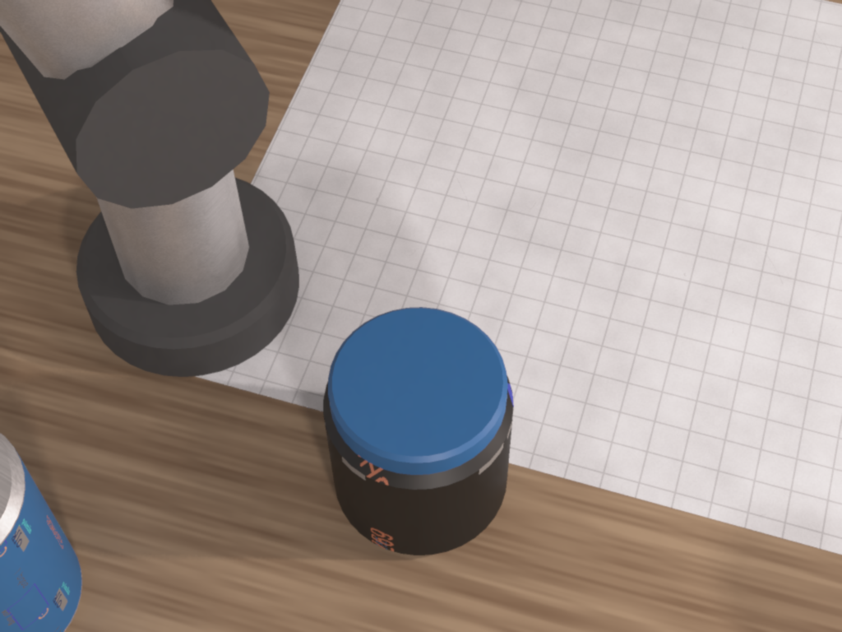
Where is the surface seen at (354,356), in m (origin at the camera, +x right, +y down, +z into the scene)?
(-0.029, 0.018, 0.578)

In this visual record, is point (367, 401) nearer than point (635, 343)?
Yes

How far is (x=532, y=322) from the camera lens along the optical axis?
701 millimetres

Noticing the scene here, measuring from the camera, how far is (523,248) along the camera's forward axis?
0.728 metres

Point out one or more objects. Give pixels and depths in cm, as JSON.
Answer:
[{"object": "jar", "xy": [418, 429], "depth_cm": 55.9}]

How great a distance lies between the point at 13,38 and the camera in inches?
20.27

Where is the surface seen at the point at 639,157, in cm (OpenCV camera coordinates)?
(12.4, -9.0, 76.1)

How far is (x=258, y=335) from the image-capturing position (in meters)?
0.678

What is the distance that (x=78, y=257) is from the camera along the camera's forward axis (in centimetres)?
68.9

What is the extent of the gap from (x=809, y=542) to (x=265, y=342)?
0.934 feet

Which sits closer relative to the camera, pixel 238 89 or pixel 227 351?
pixel 238 89

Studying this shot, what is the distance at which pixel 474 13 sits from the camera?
32.48 inches

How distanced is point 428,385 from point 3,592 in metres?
0.194

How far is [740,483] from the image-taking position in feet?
2.130

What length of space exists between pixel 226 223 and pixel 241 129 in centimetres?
8.4

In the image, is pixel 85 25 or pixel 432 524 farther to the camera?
pixel 432 524

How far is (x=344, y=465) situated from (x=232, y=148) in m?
0.144

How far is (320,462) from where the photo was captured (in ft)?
2.162
